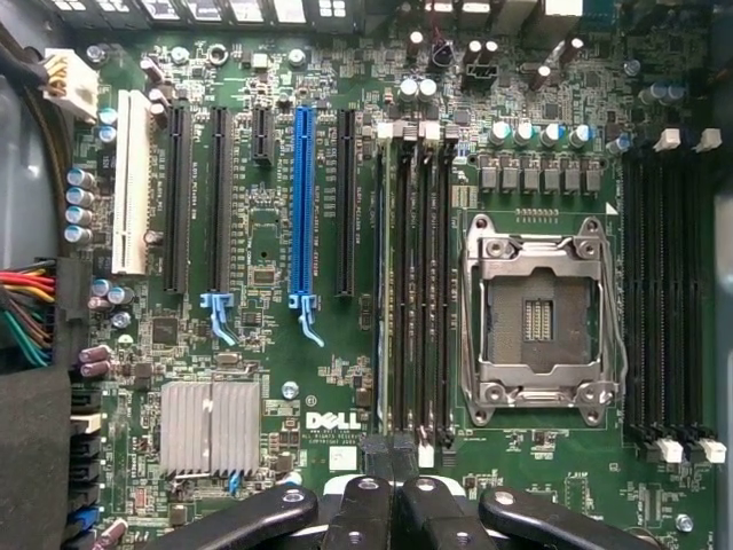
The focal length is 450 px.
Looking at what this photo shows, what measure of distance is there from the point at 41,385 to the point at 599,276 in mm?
250

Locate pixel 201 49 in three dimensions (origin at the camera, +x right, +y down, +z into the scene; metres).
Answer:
(-0.083, -0.117, 0.226)

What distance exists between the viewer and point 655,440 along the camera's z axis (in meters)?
0.212

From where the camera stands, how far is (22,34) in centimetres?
19.9

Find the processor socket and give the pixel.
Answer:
(538,316)

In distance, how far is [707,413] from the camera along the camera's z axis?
223mm

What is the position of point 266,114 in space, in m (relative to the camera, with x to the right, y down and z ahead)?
(-0.048, -0.080, 0.215)

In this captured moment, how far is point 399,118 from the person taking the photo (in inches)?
8.93

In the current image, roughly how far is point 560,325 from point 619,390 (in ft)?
0.138

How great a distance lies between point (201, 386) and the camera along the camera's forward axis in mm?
210

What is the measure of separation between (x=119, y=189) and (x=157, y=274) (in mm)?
43

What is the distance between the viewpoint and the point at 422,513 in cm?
8.8

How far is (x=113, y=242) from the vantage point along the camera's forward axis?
0.206m

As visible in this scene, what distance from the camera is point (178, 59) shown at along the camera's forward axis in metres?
0.224

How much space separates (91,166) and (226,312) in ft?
0.326
